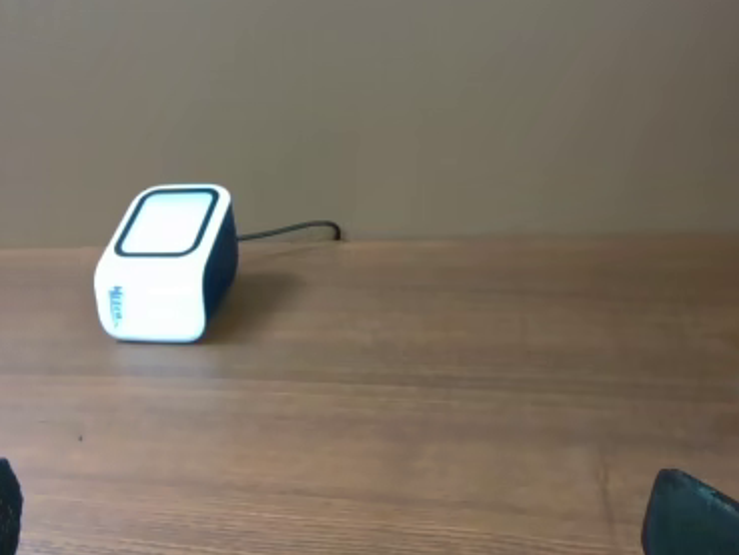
Query: Exceeds 5.9 cm in width: the white-rimmed scanner? Yes or no?
Result: Yes.
Query: Please tell me the depth of the white-rimmed scanner as seen from the camera.
Result: 48.1 cm.
